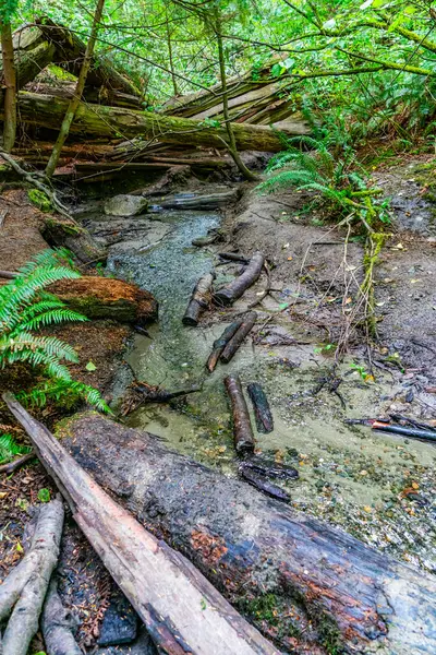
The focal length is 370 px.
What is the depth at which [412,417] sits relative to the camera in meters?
3.01

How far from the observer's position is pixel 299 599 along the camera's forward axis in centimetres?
164

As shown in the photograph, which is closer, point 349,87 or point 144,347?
point 144,347

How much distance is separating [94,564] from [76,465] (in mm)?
591

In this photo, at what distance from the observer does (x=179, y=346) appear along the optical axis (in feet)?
14.1

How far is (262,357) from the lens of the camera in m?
3.95

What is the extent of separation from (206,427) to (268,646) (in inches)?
72.2

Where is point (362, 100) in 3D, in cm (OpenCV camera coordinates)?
(285, -446, 732)

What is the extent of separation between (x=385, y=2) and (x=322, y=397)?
10.0 feet

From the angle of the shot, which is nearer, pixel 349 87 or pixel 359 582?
pixel 359 582

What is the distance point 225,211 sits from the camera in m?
8.24

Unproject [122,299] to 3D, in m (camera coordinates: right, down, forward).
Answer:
(-1.15, -0.33, 4.46)

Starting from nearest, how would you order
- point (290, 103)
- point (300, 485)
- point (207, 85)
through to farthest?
point (300, 485), point (207, 85), point (290, 103)

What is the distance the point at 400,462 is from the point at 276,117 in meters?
10.8

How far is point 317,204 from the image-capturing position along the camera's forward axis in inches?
258

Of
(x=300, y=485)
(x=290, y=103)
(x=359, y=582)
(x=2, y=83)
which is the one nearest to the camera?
(x=359, y=582)

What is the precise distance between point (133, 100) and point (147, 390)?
9521mm

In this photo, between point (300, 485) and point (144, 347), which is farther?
point (144, 347)

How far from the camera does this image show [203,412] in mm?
3389

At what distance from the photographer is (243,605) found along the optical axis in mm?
1698

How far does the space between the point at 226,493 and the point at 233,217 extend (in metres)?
6.52

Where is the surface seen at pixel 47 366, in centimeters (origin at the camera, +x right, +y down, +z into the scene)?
(-140, 32, 306)

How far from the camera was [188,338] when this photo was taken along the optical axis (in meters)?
4.39
